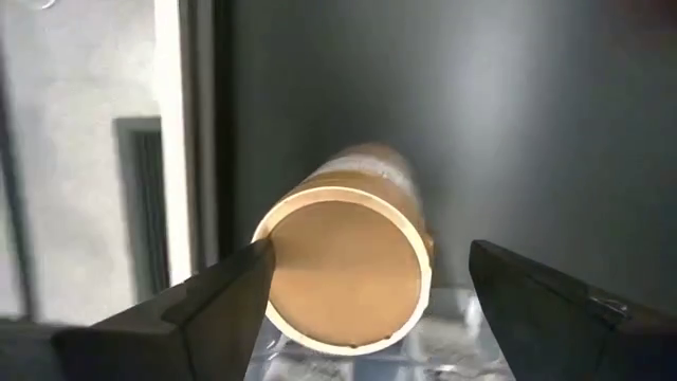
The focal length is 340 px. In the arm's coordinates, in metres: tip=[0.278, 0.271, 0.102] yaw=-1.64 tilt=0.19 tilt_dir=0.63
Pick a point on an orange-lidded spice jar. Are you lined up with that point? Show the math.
Orange-lidded spice jar: at (349, 264)
Going straight down, the gripper lands at: (373, 253)
Offset right in the image ~ -0.007 m
Offset up in the image ~ -0.001 m
Image right, in the arm's axes = (cos(yaw), sin(yaw)) = (cos(-1.64), sin(-1.64)) = (-0.069, -0.998)
Image up, in the arm's axes = (-sin(yaw), cos(yaw)) = (0.998, -0.069)
Move = offset right * image right + offset up * image up = -0.007 * (-0.069, -0.998) + (-0.001) * (0.998, -0.069) = (-0.001, 0.007) m
Target = tip + move = (0.278, 0.271) + (-0.001, 0.007) = (0.277, 0.278) m
Distance to move = sqrt((-0.001)**2 + 0.007**2) = 0.007 m
Lined up (within 0.02 m)? 0.007 < 0.02, so yes
